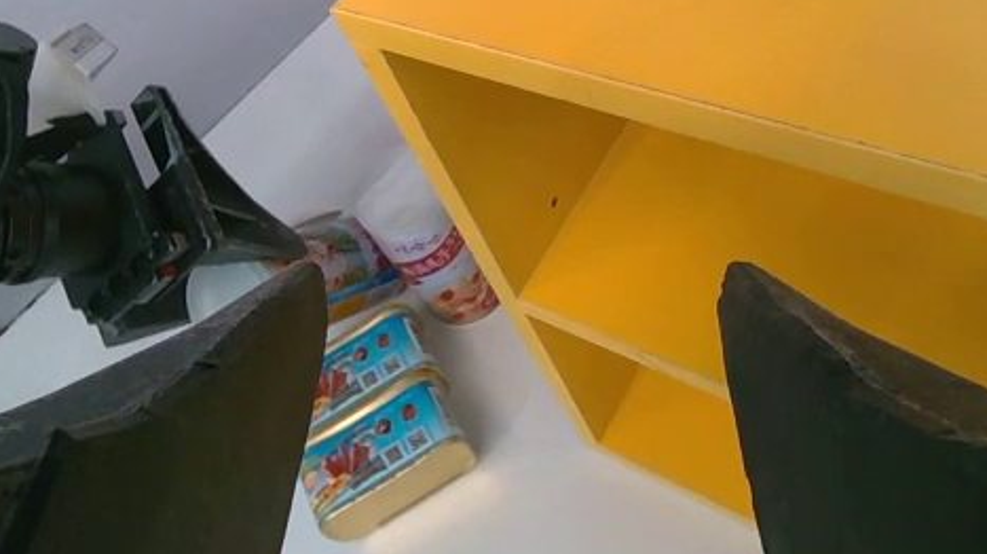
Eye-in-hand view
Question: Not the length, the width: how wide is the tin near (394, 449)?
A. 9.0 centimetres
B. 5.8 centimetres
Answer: A.

